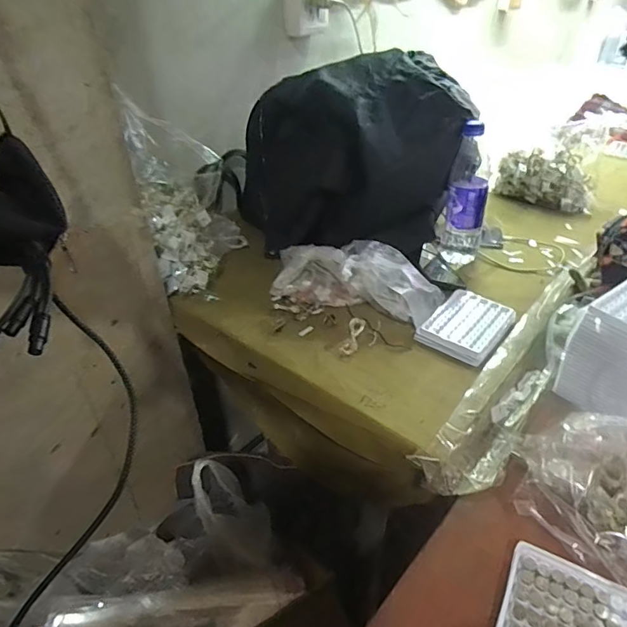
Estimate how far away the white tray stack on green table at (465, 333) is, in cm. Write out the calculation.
Edges: (414, 339), (515, 312)
True span ≈ 14.6 cm
Span in pixels = √((515 - 414)² + (339 - 312)²) = 105 px
Focal length ≈ 480 px
Distance = focal length · true span / span in pixels = 480 · 14.6 / 105 = 66.7 cm
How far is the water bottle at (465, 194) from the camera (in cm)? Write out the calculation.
Edges: (484, 122), (451, 266)
True span ≈ 24.4 cm
Span in pixels = √((484 - 451)² + (266 - 122)²) = 148 px
Distance = focal length · true span / span in pixels = 480 · 24.4 / 148 = 79.1 cm
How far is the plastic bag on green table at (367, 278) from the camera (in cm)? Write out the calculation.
Edges: (275, 277), (445, 297)
True span ≈ 25.0 cm
Span in pixels = √((445 - 275)² + (297 - 277)²) = 171 px
Distance = focal length · true span / span in pixels = 480 · 25.0 / 171 = 70.2 cm
